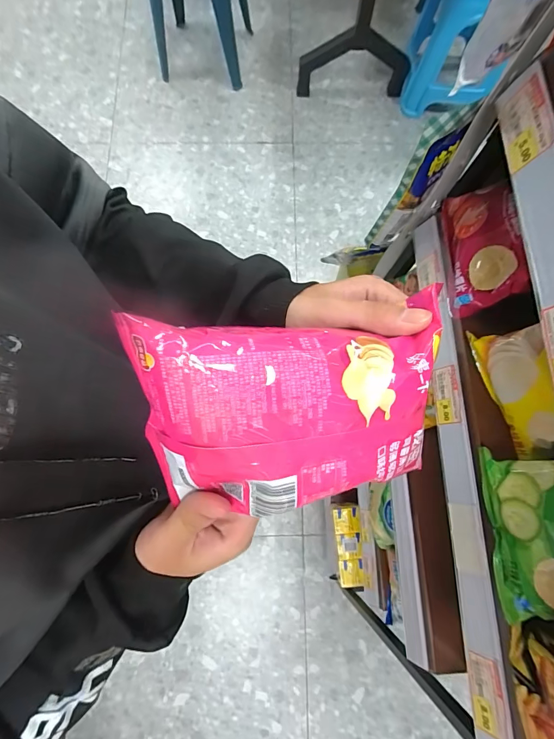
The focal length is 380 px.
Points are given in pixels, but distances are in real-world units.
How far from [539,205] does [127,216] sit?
1.157 feet

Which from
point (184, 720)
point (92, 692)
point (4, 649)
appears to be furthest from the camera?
point (184, 720)

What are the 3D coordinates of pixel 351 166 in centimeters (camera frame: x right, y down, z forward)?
(32.6, -89.1, 167.0)

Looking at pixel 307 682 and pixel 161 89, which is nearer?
pixel 307 682

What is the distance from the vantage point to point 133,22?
174.8 cm

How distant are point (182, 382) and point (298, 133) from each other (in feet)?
6.024

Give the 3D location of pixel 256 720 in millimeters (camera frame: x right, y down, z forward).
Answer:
(-61, 1044, 1130)

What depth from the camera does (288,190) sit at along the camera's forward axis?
161.8 centimetres

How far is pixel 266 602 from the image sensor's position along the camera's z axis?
1.216 meters

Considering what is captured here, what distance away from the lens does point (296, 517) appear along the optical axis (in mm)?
1258

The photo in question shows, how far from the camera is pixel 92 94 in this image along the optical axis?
5.620 ft

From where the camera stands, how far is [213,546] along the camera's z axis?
24.2 centimetres

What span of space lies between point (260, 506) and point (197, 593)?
121.6 cm

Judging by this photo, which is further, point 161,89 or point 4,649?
point 161,89

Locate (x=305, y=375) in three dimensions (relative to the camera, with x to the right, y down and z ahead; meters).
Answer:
(0.014, 0.003, 0.189)

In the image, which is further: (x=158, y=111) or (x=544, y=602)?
(x=158, y=111)

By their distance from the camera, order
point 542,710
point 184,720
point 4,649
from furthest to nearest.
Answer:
1. point 184,720
2. point 542,710
3. point 4,649

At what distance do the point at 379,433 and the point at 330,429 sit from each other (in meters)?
0.030

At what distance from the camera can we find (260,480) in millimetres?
198

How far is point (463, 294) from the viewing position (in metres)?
0.456

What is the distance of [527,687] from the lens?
341 mm

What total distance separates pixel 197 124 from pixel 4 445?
6.131 feet

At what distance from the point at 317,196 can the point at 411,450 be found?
5.193ft
